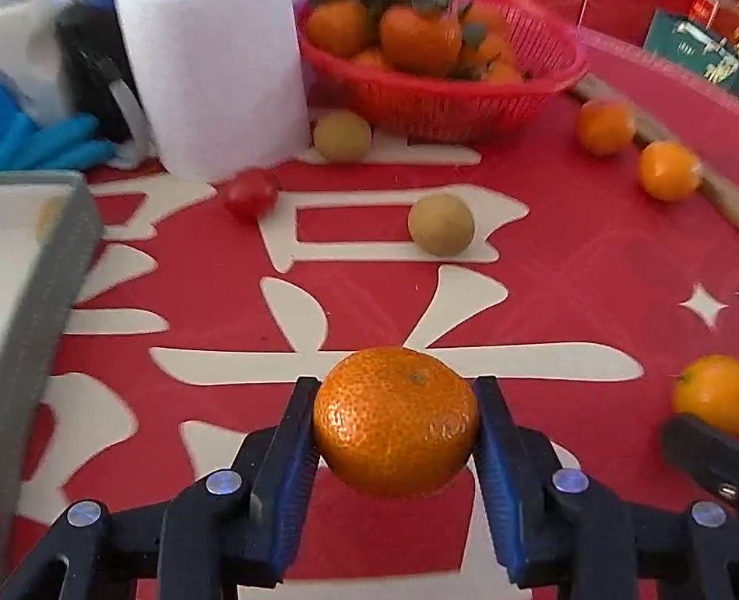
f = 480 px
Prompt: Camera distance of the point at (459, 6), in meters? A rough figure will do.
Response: 0.27 meters

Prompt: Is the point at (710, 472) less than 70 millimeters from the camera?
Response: no

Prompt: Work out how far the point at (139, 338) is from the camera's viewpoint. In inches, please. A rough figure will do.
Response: 7 inches

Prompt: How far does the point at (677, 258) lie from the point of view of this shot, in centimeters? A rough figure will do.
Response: 20 centimeters

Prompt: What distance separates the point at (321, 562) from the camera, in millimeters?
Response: 132 millimeters

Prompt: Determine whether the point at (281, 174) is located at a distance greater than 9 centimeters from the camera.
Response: yes

